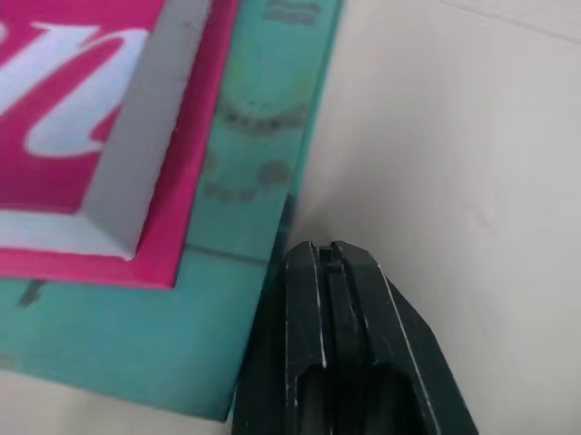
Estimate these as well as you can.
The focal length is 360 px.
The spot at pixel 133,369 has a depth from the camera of 72 millimetres.
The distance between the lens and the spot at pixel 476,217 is 109 millimetres.
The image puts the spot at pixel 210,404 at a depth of 68 millimetres.
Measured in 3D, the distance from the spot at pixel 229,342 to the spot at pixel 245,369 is 11 millimetres.
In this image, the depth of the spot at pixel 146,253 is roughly 77 millimetres.
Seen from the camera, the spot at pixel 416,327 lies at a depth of 63 millimetres.
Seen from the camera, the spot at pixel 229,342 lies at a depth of 71 millimetres.
